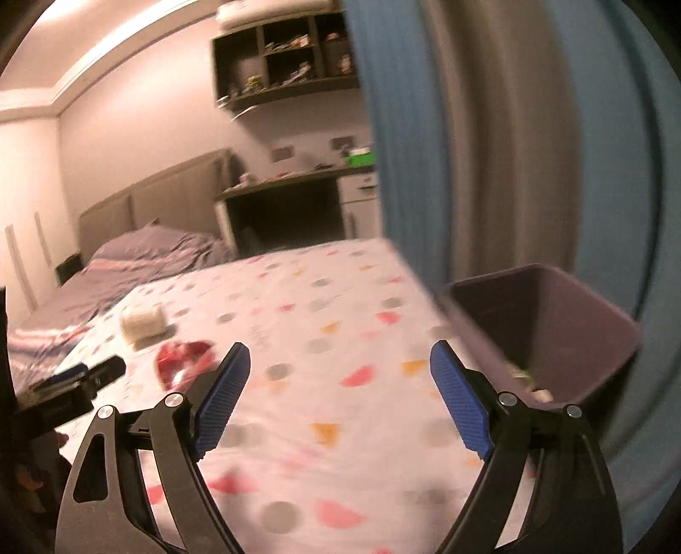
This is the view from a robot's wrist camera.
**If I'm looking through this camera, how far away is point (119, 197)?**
Seen from the camera, point (119, 197) lies at a depth of 5.3 ft.

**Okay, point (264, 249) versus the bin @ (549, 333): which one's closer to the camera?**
For point (264, 249) versus the bin @ (549, 333), closer to the camera is the bin @ (549, 333).

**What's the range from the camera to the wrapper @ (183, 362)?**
The scene depth at the wrapper @ (183, 362) is 0.9 ft.

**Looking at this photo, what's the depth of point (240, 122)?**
The depth of point (240, 122) is 5.3 ft.

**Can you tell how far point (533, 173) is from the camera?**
From the viewpoint of this photo, point (533, 173) is 1.0 ft away.

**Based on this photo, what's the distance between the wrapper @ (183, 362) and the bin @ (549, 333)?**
The segment joining the wrapper @ (183, 362) and the bin @ (549, 333) has a length of 1.8 ft.

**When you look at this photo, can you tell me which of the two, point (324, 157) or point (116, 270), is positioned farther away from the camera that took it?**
Between point (324, 157) and point (116, 270), the greater distance from the camera belongs to point (324, 157).

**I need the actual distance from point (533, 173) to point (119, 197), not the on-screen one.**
A string stretched from point (533, 173) to point (119, 197) would measure 8.6 ft.

